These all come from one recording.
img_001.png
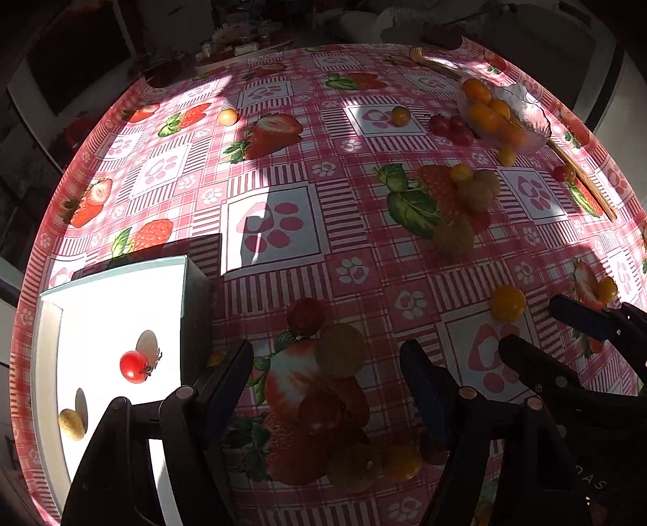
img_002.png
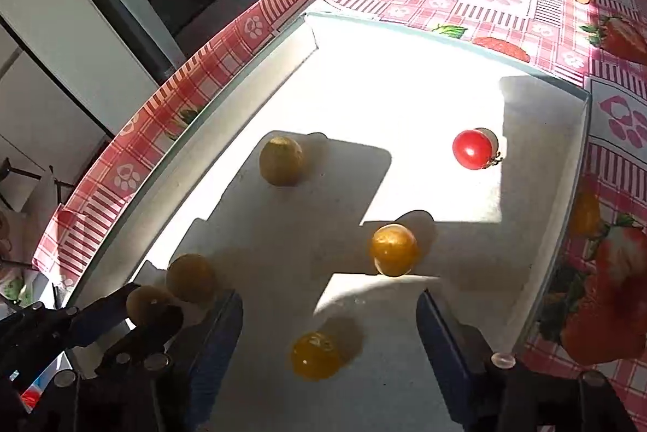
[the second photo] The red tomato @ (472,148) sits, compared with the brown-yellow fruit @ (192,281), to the right in the photo.
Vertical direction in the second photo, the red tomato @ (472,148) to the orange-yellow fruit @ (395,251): down.
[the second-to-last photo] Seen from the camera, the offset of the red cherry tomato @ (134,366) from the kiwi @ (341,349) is 0.122m to the left, 0.020m down and 0.001m back.
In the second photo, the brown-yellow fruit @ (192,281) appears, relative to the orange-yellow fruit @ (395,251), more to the left.
